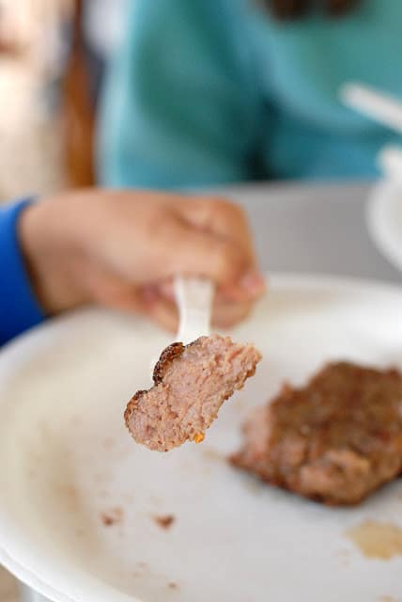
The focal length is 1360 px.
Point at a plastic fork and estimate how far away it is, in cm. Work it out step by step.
Location: (192, 308)
Edge pixels: (152, 373), (200, 278)
Span in the image = √((200 − 152)² + (373 − 278)²) = 106 px
Actual span ≈ 3.5 cm
Distance = focal length × actual span ÷ span in the image = 1360 × 3.5 ÷ 106 = 44.9 cm
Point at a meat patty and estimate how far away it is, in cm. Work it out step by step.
Location: (189, 390)
Edge pixels: (134, 438), (252, 345)
Span in the image = √((252 − 134)² + (438 − 345)²) = 150 px
Actual span ≈ 4.1 cm
Distance = focal length × actual span ÷ span in the image = 1360 × 4.1 ÷ 150 = 37.2 cm
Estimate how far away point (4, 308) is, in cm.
54.5
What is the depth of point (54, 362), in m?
0.496
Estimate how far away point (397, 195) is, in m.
0.631
